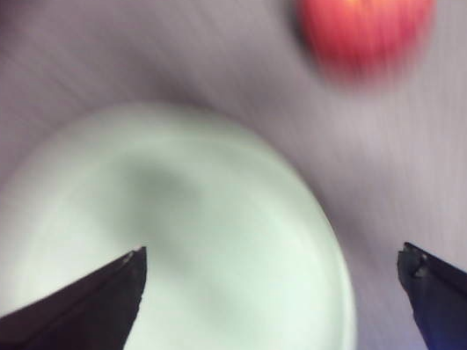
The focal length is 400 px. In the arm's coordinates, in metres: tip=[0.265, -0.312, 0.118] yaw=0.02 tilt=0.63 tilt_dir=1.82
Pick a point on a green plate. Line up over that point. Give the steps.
Green plate: at (247, 304)
Going straight down, the gripper lands at: (303, 267)
Gap right in the picture ≈ -0.032 m
Gap up in the picture ≈ -0.020 m
Picture right, in the arm's axes = (cos(yaw), sin(yaw)) = (cos(0.02), sin(0.02)) = (1.000, 0.020)
Picture up, in the arm's axes = (-sin(yaw), cos(yaw)) = (-0.020, 1.000)
Move = gap right * picture right + gap up * picture up = -0.032 * (1.000, 0.020) + (-0.020) * (-0.020, 1.000) = (-0.032, -0.021) m
Target = tip + move = (0.265, -0.312) + (-0.032, -0.021) = (0.233, -0.333) m
Distance to move = sqrt((-0.032)^2 + (-0.021)^2) = 0.038 m
Lined up to begin with (within 0.02 m)? 0.038 >= 0.02, so no
